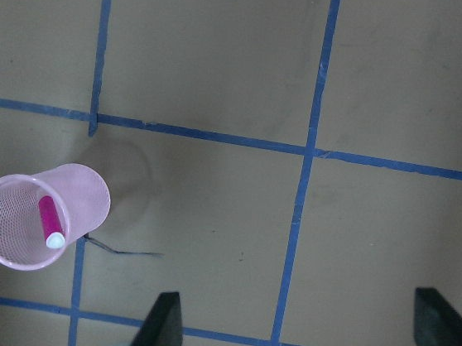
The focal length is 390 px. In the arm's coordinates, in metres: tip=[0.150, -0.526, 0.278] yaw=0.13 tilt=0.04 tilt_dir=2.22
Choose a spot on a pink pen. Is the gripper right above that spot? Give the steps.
Pink pen: pixel (54, 235)
Where the gripper would land: (282, 192)
Offset right in the image ≈ -0.202 m
Offset up in the image ≈ -0.016 m
Image right, in the arm's axes = (cos(yaw), sin(yaw)) = (cos(0.13), sin(0.13)) = (0.992, 0.130)
Image up, in the arm's axes = (-sin(yaw), cos(yaw)) = (-0.130, 0.992)
Move = offset right × image right + offset up × image up = -0.202 × (0.992, 0.130) + (-0.016) × (-0.130, 0.992) = (-0.198, -0.042) m
New position = tip + move = (0.150, -0.526) + (-0.198, -0.042) = (-0.048, -0.568) m
Length of the move = √((-0.198)² + (-0.042)²) = 0.202 m
Lined up (within 0.02 m)? 0.202 ≥ 0.02, so no
